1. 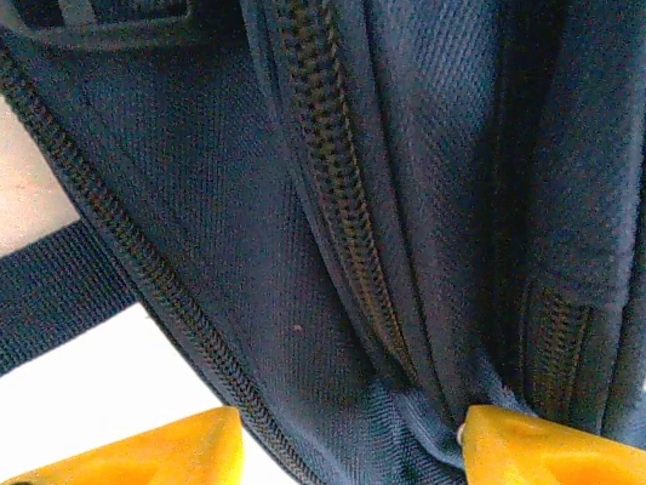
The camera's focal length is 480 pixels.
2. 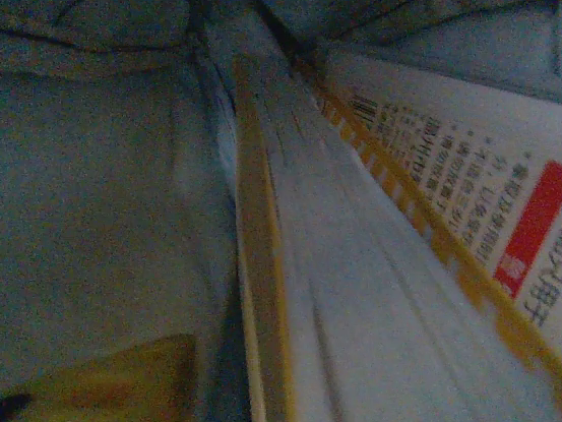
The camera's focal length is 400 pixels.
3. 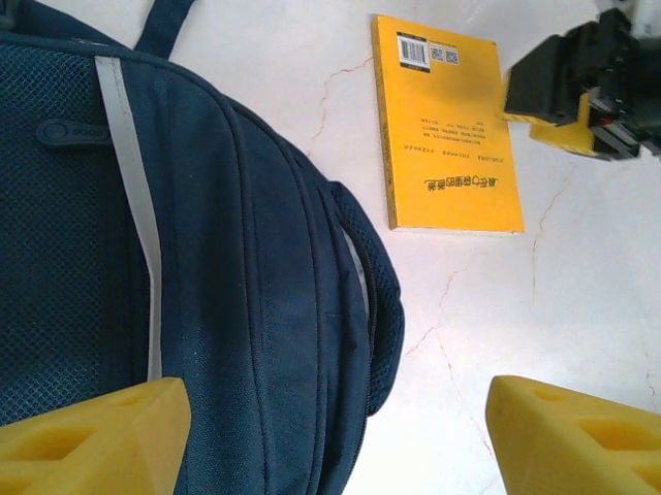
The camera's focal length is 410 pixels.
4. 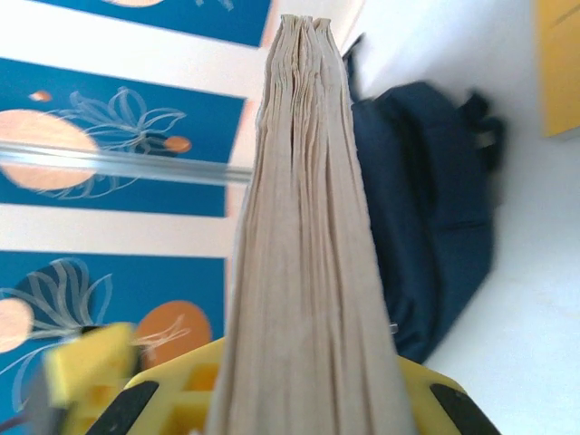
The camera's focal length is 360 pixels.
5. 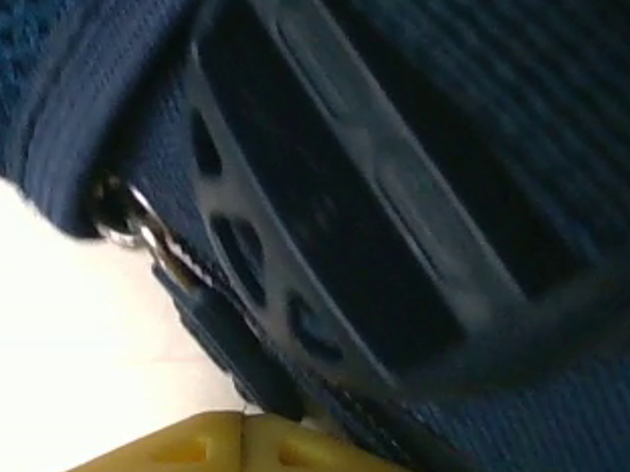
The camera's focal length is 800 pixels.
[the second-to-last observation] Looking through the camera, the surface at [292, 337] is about six centimetres away.
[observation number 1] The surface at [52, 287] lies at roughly eleven centimetres from the camera.
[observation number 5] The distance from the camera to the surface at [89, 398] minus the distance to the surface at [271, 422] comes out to two centimetres.
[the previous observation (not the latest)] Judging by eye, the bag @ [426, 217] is twenty-seven centimetres from the camera.
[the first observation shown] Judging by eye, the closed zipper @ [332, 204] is eight centimetres from the camera.
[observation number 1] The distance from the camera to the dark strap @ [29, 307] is eleven centimetres.
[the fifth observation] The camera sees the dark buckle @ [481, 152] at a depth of five centimetres.
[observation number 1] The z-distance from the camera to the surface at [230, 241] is nine centimetres.
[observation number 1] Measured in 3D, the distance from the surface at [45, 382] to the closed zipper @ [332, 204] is eight centimetres.
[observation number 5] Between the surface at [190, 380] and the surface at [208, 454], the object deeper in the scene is the surface at [190, 380].
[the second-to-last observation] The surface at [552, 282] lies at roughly twenty-three centimetres from the camera.
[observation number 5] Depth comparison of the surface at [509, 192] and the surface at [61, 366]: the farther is the surface at [61, 366].
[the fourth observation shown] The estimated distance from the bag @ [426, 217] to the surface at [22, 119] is eighty-four centimetres.
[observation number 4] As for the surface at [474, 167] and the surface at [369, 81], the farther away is the surface at [369, 81].
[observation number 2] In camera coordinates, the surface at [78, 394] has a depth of six centimetres.
